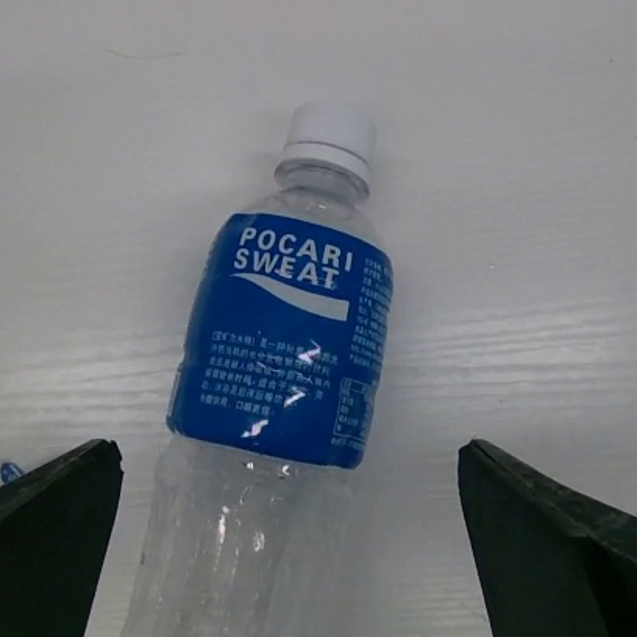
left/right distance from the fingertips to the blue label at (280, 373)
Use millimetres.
3 mm left.
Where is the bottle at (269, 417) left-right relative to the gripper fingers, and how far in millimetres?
7 mm left.
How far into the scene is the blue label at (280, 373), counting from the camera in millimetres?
Roughly 173 mm.
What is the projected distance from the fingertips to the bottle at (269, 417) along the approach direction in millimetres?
Roughly 20 mm.
